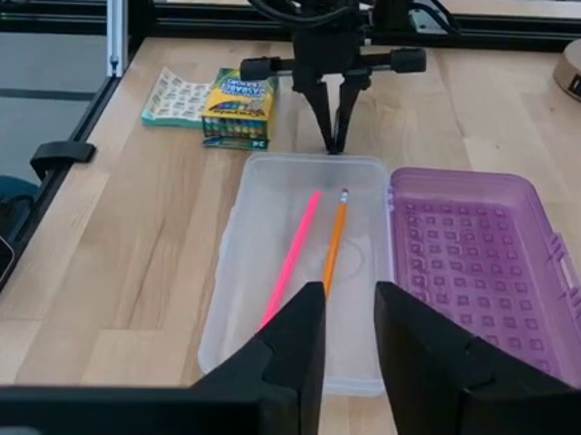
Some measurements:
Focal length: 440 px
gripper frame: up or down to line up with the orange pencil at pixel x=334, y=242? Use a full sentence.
For pointing at the orange pencil at pixel x=334, y=242, the required vertical shift in the tool frame is down.
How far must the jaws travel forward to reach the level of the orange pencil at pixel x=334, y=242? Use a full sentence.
The forward distance from the fingertips along the approach axis to the orange pencil at pixel x=334, y=242 is 25.5 centimetres.
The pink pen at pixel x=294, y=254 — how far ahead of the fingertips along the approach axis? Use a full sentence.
The approach depth from the fingertips to the pink pen at pixel x=294, y=254 is about 24.5 centimetres.
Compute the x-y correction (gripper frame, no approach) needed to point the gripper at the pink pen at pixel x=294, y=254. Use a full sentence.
To center the pink pen at pixel x=294, y=254 on the tool axis, the gripper moves 2.2 centimetres to the left and 10.0 centimetres down.
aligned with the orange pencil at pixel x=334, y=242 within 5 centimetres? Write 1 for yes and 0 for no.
0
